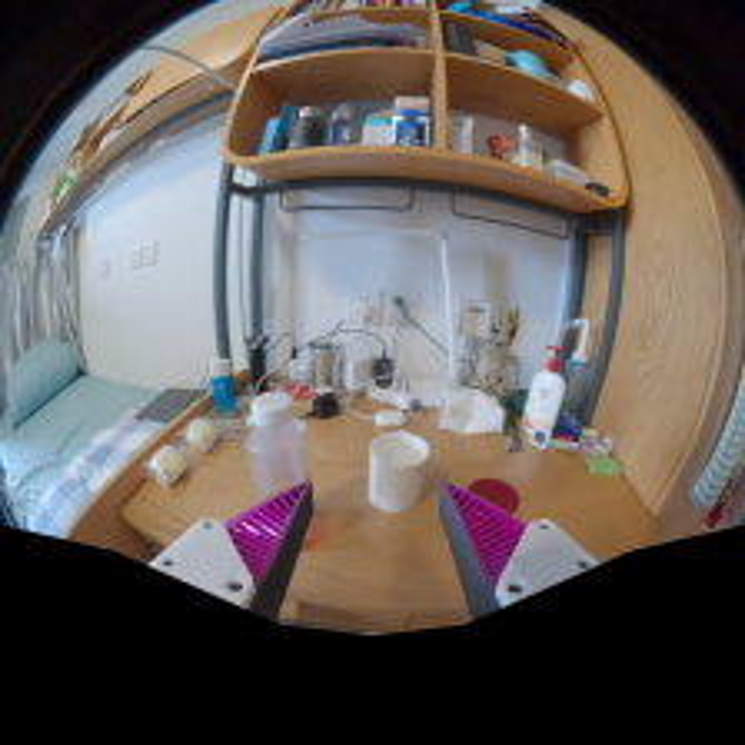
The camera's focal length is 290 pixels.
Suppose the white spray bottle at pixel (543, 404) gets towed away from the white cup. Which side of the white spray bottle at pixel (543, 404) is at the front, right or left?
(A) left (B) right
(B)
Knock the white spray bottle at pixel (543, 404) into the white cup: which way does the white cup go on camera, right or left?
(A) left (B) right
(A)
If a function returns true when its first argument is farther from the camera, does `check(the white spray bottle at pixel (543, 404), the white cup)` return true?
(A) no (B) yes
(B)
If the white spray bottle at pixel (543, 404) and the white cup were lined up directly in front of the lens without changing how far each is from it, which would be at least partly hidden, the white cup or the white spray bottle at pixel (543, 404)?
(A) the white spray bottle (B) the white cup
(A)
